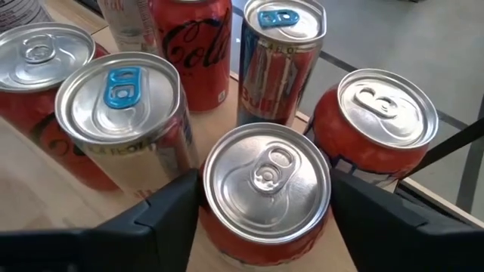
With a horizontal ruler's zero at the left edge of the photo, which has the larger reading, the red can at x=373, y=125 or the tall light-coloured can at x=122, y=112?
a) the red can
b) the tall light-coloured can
a
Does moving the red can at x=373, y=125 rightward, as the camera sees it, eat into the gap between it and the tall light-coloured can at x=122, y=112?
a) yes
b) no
b
